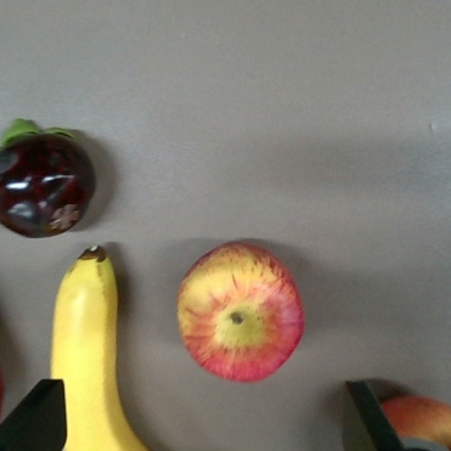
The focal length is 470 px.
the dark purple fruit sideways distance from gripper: 9.2 centimetres left.
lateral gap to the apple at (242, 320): 1.5 centimetres right.
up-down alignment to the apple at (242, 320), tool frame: 0.8 centimetres up.
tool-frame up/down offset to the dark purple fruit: 8.3 centimetres up.
